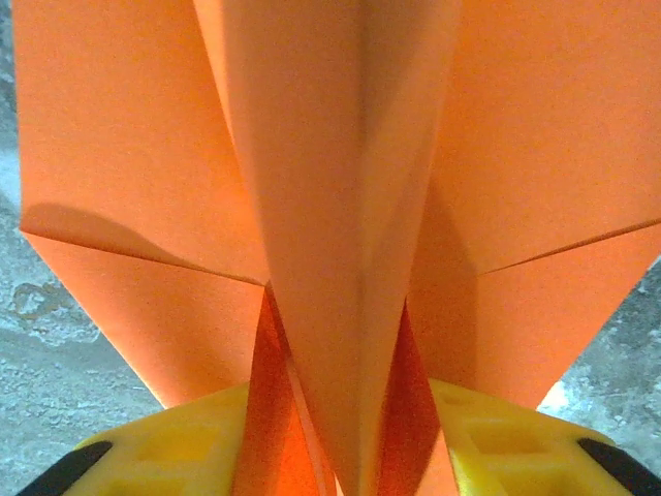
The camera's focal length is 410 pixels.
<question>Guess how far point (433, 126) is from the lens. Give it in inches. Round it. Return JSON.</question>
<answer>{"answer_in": 3}</answer>
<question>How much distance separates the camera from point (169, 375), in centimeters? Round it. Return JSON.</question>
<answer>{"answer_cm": 9}</answer>
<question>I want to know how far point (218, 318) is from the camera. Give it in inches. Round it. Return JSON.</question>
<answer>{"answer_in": 3}</answer>
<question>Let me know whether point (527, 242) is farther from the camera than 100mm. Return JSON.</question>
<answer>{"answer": false}</answer>
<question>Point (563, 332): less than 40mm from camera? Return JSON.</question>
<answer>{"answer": false}</answer>
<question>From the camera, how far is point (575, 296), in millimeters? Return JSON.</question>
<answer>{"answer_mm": 80}</answer>
